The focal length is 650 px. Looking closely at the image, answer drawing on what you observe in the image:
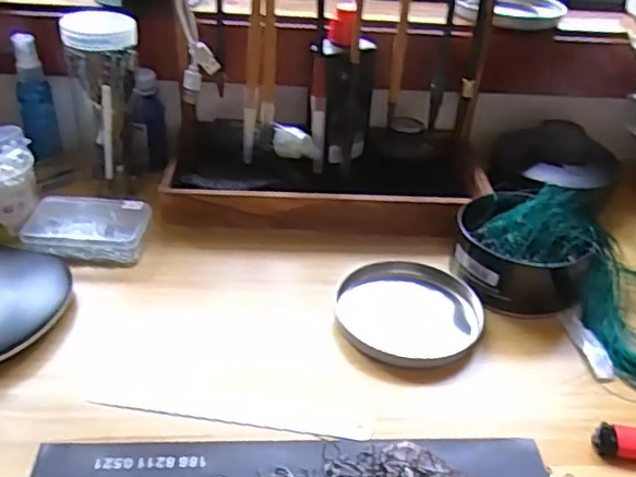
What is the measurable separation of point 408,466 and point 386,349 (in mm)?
114

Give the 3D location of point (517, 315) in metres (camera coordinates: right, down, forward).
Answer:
(0.156, 0.061, 0.511)

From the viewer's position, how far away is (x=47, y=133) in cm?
64.6

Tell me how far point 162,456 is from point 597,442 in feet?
0.885

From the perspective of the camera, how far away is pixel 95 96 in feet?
1.906

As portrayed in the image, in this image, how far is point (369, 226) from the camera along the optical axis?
0.590m

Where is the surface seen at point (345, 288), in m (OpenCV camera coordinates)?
(0.021, 0.039, 0.507)

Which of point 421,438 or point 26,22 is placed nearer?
point 421,438

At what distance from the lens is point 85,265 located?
532 mm

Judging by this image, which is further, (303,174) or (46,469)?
(303,174)

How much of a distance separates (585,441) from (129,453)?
11.17 inches

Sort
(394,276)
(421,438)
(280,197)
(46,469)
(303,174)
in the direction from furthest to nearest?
(303,174) → (280,197) → (394,276) → (421,438) → (46,469)

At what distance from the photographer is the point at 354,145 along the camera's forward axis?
0.656 metres

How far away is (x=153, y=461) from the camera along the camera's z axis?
1.265 feet

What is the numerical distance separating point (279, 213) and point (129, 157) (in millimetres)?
177

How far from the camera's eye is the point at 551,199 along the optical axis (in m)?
0.551

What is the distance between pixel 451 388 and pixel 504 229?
160 mm

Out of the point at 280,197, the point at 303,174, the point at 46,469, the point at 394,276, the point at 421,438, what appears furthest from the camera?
the point at 303,174

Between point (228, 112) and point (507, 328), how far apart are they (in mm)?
343

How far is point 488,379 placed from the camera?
0.456m

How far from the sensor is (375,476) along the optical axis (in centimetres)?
36.4

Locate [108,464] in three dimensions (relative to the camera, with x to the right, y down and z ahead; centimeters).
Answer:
(-12.2, 13.1, 38.1)

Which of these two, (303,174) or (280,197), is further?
(303,174)
